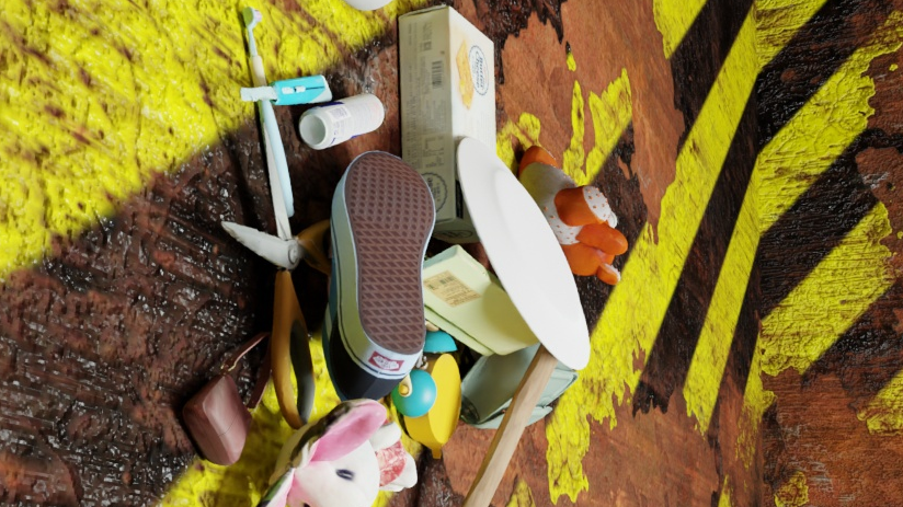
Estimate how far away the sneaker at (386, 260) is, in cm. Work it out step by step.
Opposite edges: (387, 152), (370, 400)
Physical size across the line of sight ≈ 19.6 cm
Apparent size = √((387 - 370)² + (400 - 152)²) = 249 px
Focal length ≈ 1010 px
Distance = focal length · physical size / apparent size = 1010 · 19.6 / 249 = 79.5 cm
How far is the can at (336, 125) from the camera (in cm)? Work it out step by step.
Opposite edges: (299, 133), (384, 108)
Physical size across the line of sight ≈ 7.4 cm
Apparent size = √((384 - 299)² + (133 - 108)²) = 89 px
Distance = focal length · physical size / apparent size = 1010 · 7.4 / 89 = 84.0 cm
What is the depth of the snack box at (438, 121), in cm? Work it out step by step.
Opposite edges: (444, 6), (452, 243)
Physical size across the line of sight ≈ 23.3 cm
Apparent size = √((452 - 444)² + (243 - 6)²) = 237 px
Distance = focal length · physical size / apparent size = 1010 · 23.3 / 237 = 99.3 cm
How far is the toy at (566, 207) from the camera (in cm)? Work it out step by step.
Opposite edges: (534, 145), (614, 285)
Physical size across the line of sight ≈ 19.6 cm
Apparent size = √((614 - 534)² + (285 - 145)²) = 161 px
Distance = focal length · physical size / apparent size = 1010 · 19.6 / 161 = 123.0 cm
